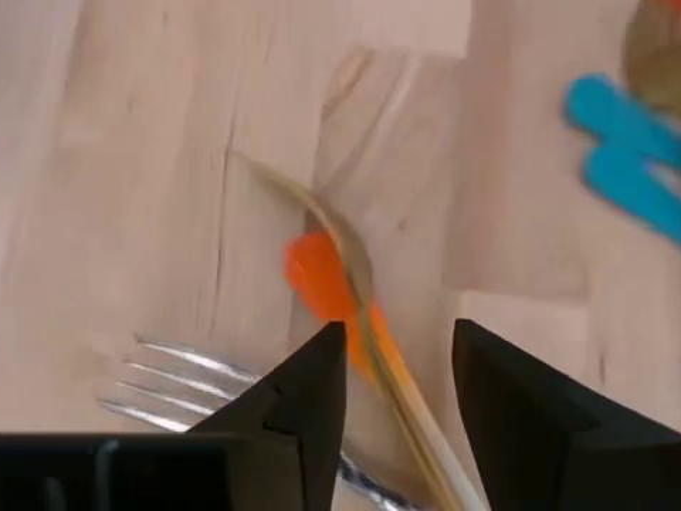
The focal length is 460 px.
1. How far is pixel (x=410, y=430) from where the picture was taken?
~13.7 centimetres
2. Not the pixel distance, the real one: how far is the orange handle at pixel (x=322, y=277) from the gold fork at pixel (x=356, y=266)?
~1.1 centimetres
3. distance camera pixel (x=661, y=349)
~13.7 centimetres
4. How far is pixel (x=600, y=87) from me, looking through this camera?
~14.9 centimetres
